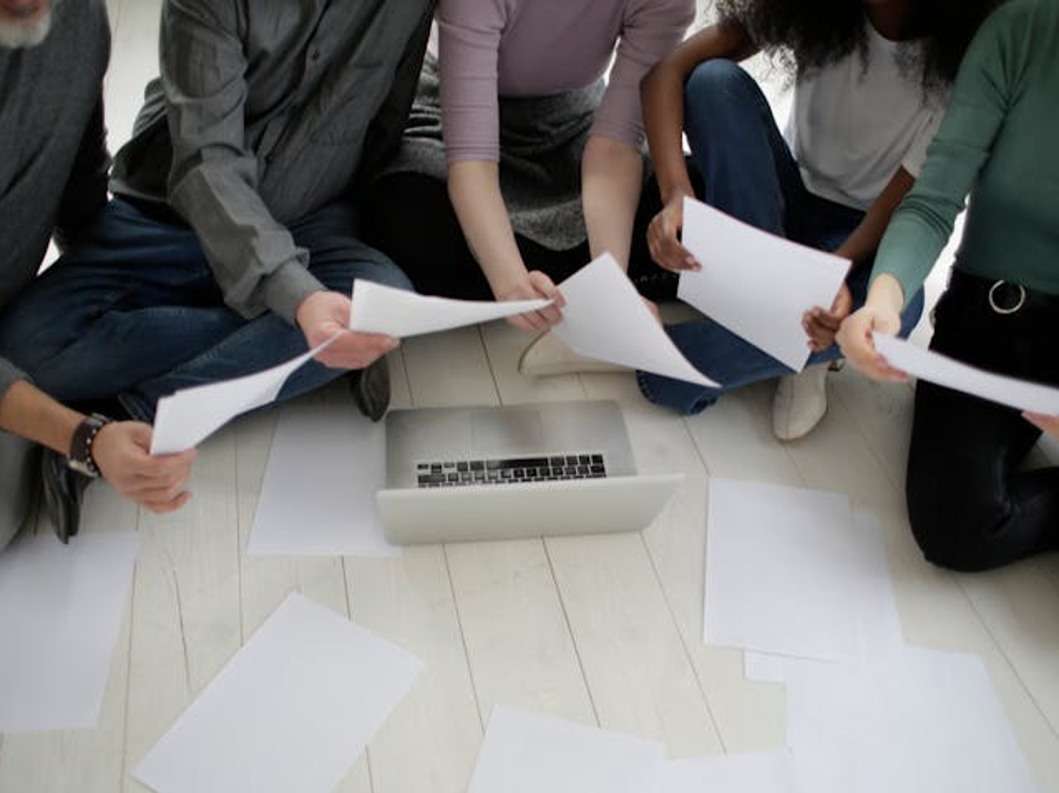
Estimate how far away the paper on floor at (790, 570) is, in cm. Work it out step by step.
Opposite edges: (785, 485), (785, 655)
Actual size ~ 23.3 cm
Size in pixels = 655 - 485 = 170 px
Focal length ~ 970 px
Distance from the camera = focal length * actual size / size in pixels = 970 * 23.3 / 170 = 132.9 cm
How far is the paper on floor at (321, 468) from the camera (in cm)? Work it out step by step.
Opposite edges: (331, 399), (331, 557)
Actual size ~ 22.2 cm
Size in pixels = 557 - 399 = 158 px
Distance from the camera = focal length * actual size / size in pixels = 970 * 22.2 / 158 = 136.3 cm
